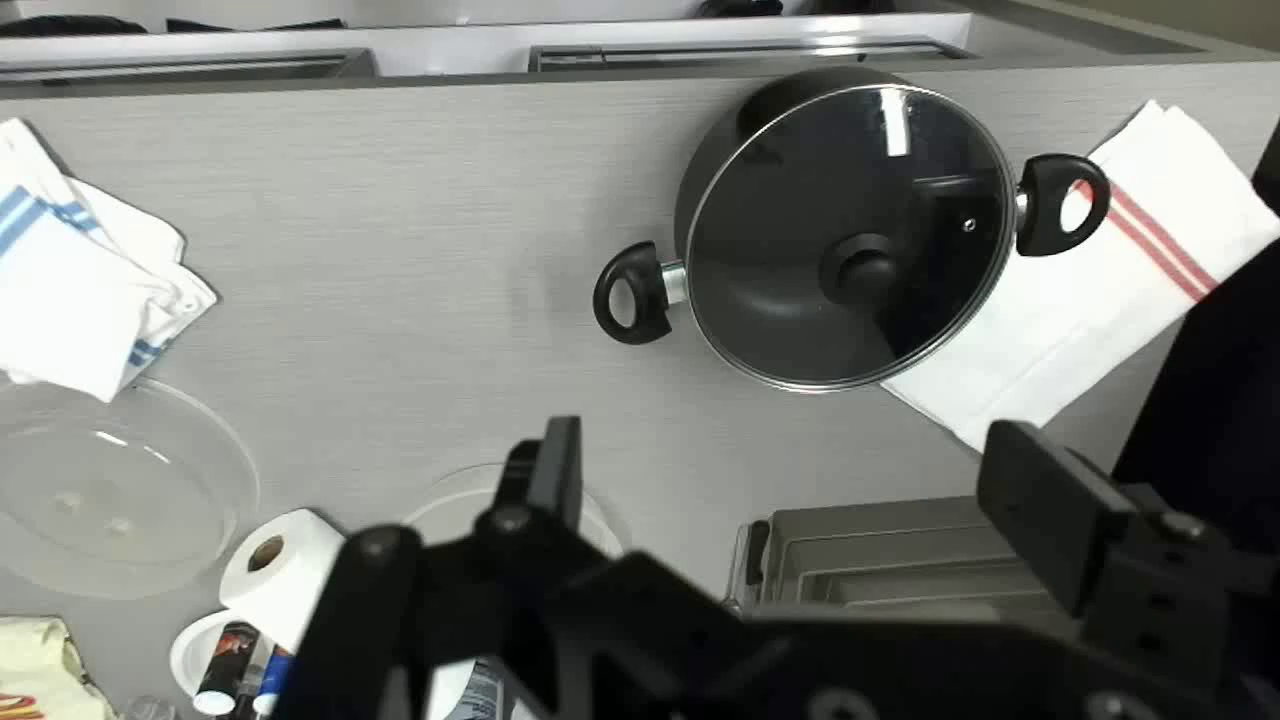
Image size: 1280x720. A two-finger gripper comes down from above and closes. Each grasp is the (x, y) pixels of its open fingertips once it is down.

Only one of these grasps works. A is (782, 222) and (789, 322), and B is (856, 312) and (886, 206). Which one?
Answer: B

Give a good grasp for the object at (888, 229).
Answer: [[841, 312], [891, 209]]

